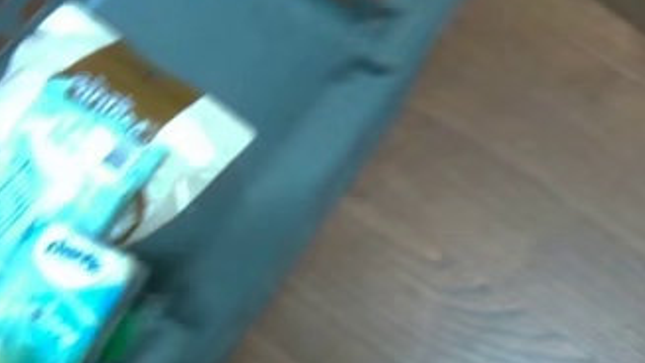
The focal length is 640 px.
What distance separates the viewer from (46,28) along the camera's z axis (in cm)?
46.3

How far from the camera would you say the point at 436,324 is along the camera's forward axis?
439mm

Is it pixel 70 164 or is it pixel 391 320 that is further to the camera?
pixel 391 320

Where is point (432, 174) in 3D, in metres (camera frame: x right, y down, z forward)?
(0.083, -0.005, 0.476)

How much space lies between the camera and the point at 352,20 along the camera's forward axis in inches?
18.45

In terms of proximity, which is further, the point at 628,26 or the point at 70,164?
the point at 628,26

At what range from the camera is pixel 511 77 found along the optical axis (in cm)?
49.9

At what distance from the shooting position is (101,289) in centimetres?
31.1

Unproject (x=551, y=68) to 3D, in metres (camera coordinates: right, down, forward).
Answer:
(0.183, -0.092, 0.501)

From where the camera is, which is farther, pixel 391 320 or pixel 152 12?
pixel 152 12

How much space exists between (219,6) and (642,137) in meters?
0.334

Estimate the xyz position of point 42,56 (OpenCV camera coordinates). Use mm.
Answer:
(-171, -76, 446)

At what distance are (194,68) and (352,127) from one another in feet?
0.985

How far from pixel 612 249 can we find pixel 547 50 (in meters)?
0.170

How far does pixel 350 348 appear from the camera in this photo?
0.437 metres

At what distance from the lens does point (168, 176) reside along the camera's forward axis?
42.8 centimetres

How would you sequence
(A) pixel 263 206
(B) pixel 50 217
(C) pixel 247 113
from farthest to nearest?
1. (C) pixel 247 113
2. (B) pixel 50 217
3. (A) pixel 263 206

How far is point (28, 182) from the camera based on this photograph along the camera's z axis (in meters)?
0.393

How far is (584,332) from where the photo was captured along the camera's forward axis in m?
0.432

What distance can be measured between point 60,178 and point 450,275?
0.828 feet

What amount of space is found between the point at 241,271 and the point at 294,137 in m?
0.042

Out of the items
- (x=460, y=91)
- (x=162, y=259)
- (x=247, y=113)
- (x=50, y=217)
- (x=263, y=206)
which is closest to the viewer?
(x=263, y=206)

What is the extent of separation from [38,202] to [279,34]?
194 millimetres
